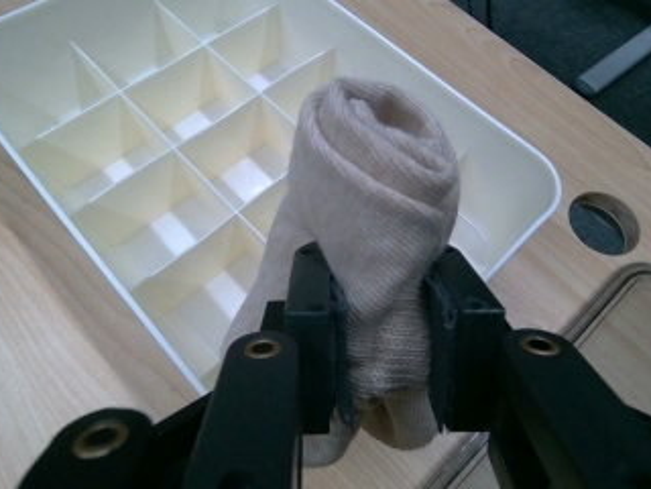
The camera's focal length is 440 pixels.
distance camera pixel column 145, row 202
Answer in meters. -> Somewhere near 0.269 m.
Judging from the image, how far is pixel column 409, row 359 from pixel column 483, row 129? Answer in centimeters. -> About 19.2 cm, straight-line.
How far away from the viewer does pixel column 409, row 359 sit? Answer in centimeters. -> The depth is 8.7 cm.
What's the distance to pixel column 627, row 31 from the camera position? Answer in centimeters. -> The depth is 142.1 cm.
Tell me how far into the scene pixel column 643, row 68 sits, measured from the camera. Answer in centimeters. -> Pixel column 643, row 68 sits about 132.9 cm away.
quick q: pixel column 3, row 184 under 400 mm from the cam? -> yep
